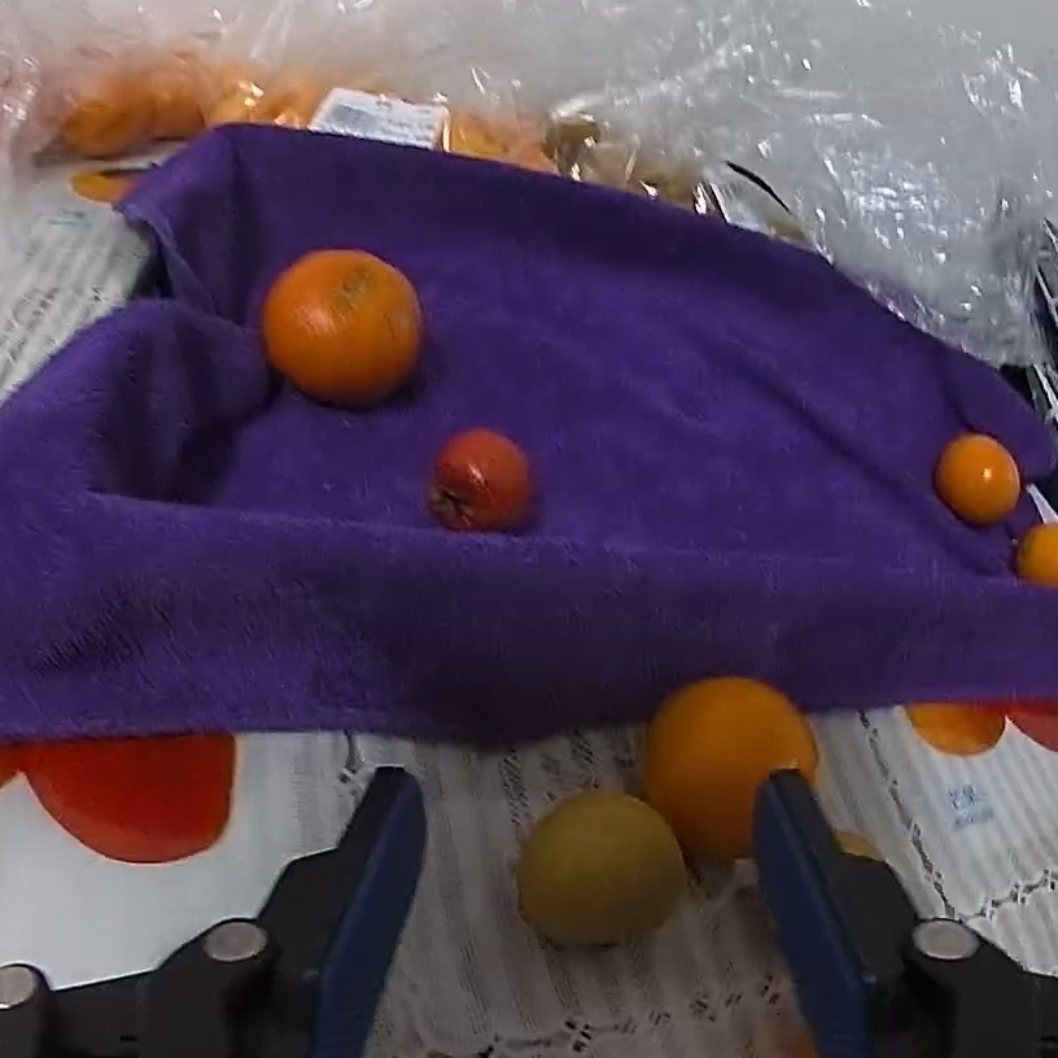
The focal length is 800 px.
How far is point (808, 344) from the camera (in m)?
0.33
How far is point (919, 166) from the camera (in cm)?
34.9
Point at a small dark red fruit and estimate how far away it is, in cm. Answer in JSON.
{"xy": [484, 476], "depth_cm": 16.7}
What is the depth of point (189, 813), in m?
0.12
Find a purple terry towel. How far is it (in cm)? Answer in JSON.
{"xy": [160, 541], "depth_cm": 11.1}
